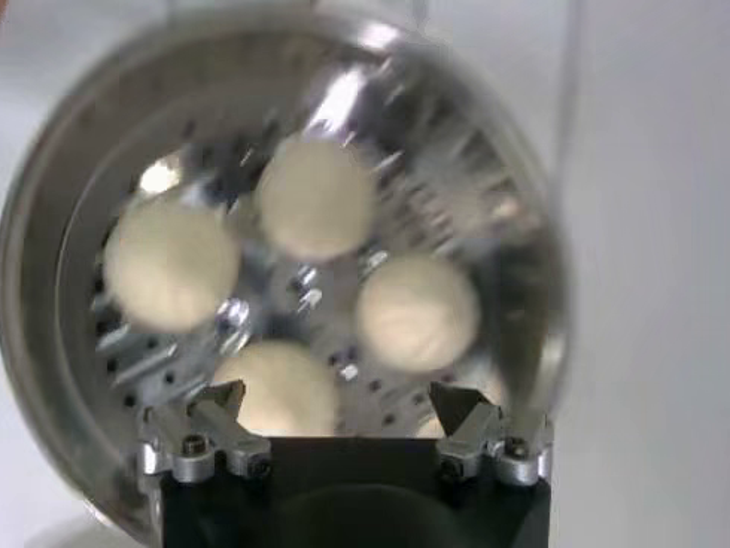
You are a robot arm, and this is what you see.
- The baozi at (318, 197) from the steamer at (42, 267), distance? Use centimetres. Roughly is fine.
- 15 centimetres
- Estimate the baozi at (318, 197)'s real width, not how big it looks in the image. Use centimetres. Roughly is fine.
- 7 centimetres
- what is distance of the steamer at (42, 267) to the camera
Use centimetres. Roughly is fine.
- 25 centimetres
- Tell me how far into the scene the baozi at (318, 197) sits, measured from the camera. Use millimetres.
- 294 millimetres
